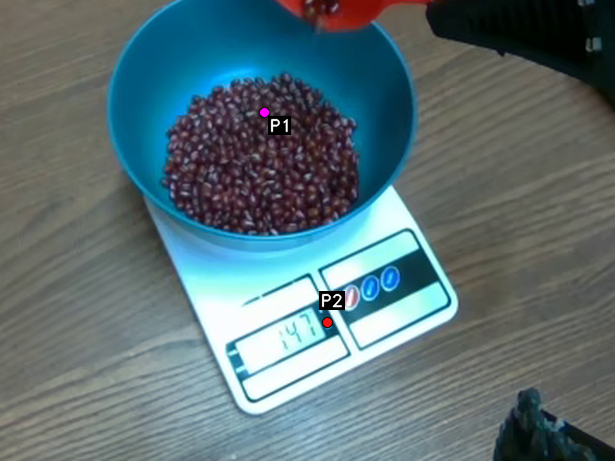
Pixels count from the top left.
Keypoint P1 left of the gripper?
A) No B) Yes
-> A
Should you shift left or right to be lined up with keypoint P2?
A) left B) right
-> B
